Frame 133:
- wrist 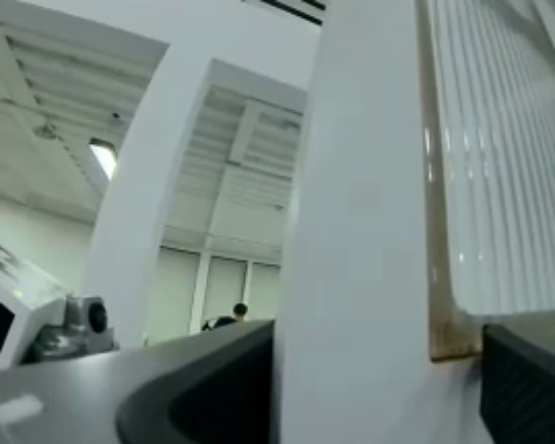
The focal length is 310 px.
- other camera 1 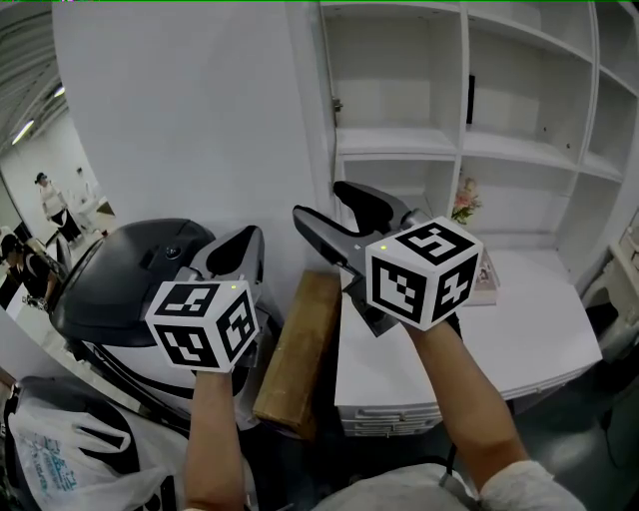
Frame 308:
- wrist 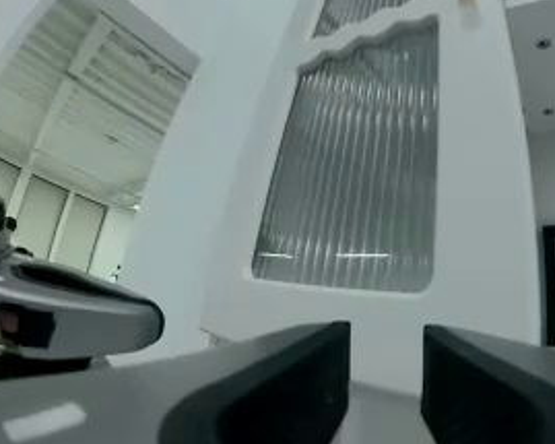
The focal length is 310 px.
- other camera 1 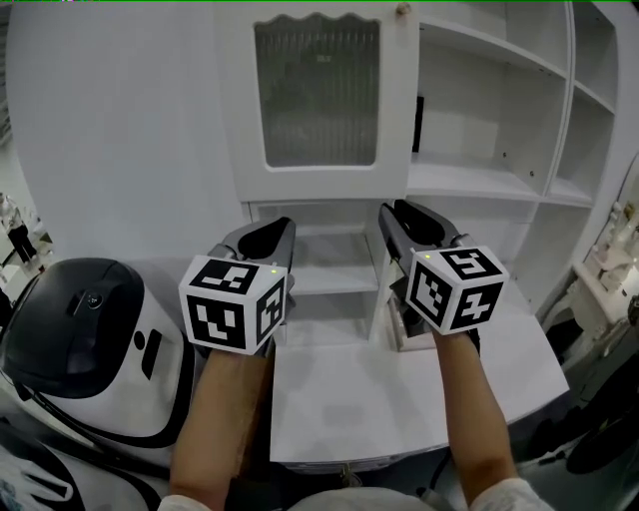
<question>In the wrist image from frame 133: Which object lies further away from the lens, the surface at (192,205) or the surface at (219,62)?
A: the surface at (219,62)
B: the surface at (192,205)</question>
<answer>B</answer>
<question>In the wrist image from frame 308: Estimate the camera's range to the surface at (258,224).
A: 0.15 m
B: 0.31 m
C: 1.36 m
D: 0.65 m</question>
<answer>B</answer>
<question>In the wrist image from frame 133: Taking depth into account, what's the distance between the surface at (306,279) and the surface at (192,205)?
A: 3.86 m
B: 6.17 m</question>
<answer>A</answer>
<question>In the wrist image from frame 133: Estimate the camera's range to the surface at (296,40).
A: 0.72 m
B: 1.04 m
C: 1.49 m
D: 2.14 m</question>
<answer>C</answer>
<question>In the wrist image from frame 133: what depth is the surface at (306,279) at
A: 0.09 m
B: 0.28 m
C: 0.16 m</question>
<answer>A</answer>
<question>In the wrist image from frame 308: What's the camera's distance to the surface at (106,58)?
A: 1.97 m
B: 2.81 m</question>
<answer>A</answer>
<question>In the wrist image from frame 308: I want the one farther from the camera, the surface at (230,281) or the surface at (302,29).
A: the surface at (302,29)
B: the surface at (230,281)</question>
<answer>A</answer>
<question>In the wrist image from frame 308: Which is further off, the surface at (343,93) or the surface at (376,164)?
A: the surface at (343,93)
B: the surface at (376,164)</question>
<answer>A</answer>
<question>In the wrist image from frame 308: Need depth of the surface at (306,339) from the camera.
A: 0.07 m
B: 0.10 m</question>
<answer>B</answer>
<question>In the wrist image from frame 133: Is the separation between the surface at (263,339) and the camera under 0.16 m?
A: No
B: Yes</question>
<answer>B</answer>
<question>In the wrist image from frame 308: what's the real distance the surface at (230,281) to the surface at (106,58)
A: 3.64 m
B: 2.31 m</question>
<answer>B</answer>
